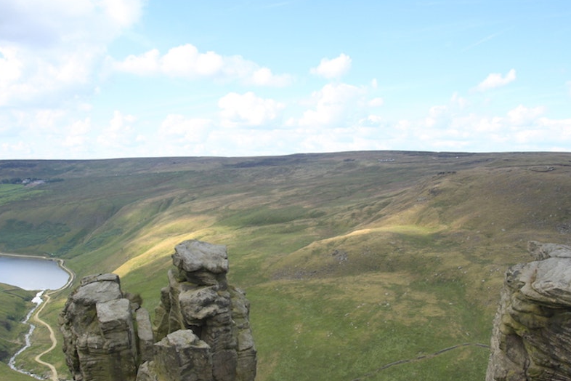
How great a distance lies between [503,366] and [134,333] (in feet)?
69.3

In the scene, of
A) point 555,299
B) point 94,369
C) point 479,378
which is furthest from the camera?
point 479,378

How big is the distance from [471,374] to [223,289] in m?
48.8

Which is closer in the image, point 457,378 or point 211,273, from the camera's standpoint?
point 211,273

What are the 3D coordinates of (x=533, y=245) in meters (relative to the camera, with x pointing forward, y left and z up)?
(33.79, -17.38, -3.95)

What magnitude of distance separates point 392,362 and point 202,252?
49.6m

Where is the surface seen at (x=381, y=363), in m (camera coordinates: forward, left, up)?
(70.16, -14.26, -25.80)

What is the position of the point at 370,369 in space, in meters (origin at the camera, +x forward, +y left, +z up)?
(69.64, -12.46, -26.48)

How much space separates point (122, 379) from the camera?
90.9 feet

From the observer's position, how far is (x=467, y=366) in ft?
215

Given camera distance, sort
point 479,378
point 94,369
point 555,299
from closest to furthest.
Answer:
point 555,299 → point 94,369 → point 479,378

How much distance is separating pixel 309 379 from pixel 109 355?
49.2 m

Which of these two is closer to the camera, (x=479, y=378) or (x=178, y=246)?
(x=178, y=246)

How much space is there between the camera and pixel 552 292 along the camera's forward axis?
2331cm

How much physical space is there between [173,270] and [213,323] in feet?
20.3

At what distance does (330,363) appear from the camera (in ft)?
239

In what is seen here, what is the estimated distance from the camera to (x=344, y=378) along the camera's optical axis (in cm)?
6928

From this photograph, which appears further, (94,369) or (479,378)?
(479,378)

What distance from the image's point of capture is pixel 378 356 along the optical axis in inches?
2830

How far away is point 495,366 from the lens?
2736 centimetres

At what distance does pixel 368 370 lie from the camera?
6958 cm

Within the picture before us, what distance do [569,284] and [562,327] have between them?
2.31m

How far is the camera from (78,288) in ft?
104
